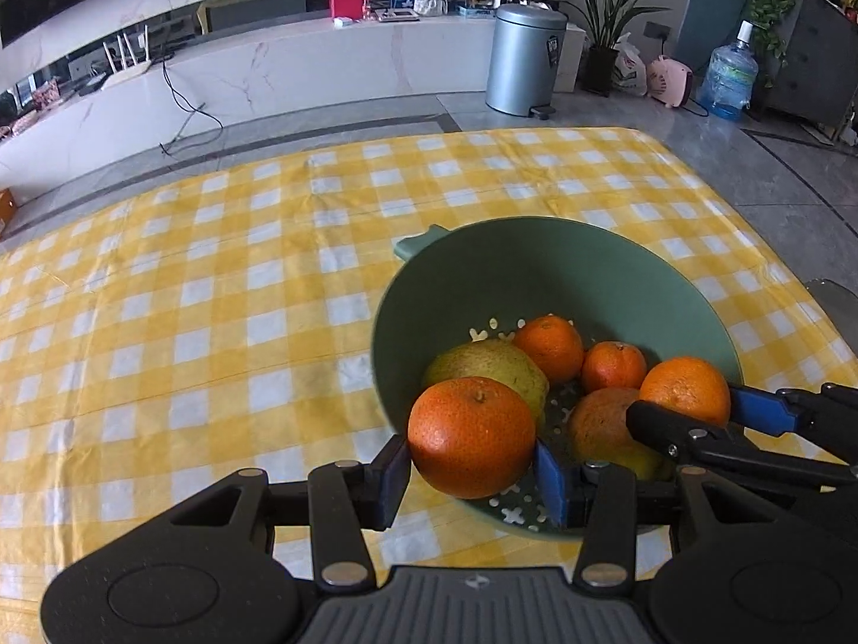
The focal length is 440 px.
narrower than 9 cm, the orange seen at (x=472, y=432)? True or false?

True

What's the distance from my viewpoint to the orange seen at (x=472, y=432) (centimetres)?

Approx. 13.3 cm

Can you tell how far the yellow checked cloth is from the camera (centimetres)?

Approx. 28.6 cm

